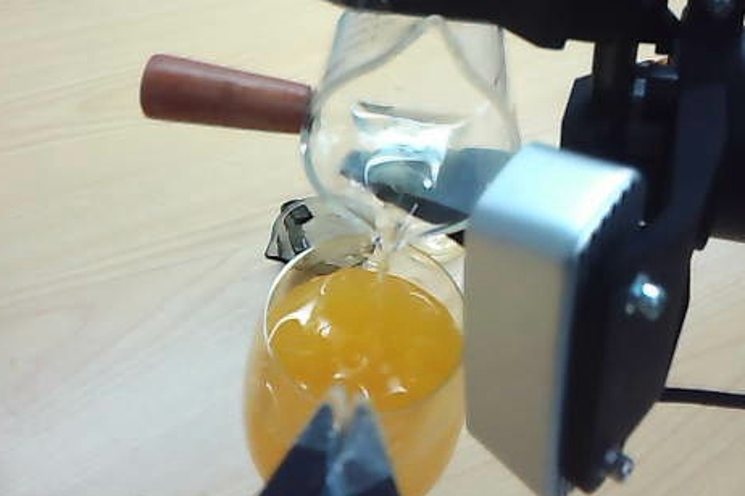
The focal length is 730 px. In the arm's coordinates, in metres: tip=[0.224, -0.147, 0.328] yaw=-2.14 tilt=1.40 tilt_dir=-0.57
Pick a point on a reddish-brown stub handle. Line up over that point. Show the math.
Reddish-brown stub handle: at (183, 89)
Where the gripper would land: below the picture
Error right in the picture ≈ -0.054 m
Error up in the picture ≈ 0.116 m
Picture right, in the arm's axes = (cos(yaw), sin(yaw)) = (cos(-2.14), sin(-2.14)) = (-0.539, -0.842)
Picture up, in the arm's axes = (-sin(yaw), cos(yaw)) = (0.842, -0.539)
Move = error right · picture right + error up · picture up = -0.054 · (-0.539, -0.842) + 0.116 · (0.842, -0.539) = (0.127, -0.017) m
Goal = tip + move = (0.224, -0.147) + (0.127, -0.017) = (0.351, -0.164) m
Length of the move = √(0.127² + (-0.017)²) = 0.128 m
Lined up before the move (within 0.02 m)? 0.128 ≥ 0.02, so no
